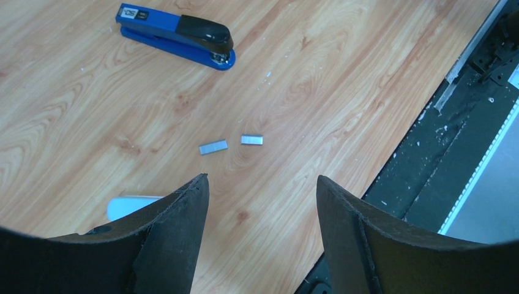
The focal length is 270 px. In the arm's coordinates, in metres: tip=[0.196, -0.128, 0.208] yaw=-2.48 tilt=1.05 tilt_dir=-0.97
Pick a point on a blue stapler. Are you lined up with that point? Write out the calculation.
Blue stapler: pixel (188, 36)
Spot straight below the gripper: (244, 186)
Error right in the image ≈ -0.073 m
Error up in the image ≈ 0.173 m
Image right, in the arm's axes = (cos(yaw), sin(yaw)) = (cos(-2.48), sin(-2.48)) = (-0.789, -0.614)
Image up, in the arm's axes = (-sin(yaw), cos(yaw)) = (0.614, -0.789)
Move = error right × image right + error up × image up = -0.073 × (-0.789, -0.614) + 0.173 × (0.614, -0.789) = (0.164, -0.092) m
New position = tip + move = (0.196, -0.128) + (0.164, -0.092) = (0.360, -0.220) m
Distance to move = √(0.164² + (-0.092)²) = 0.188 m
Lined up (within 0.02 m)? 0.188 ≥ 0.02, so no
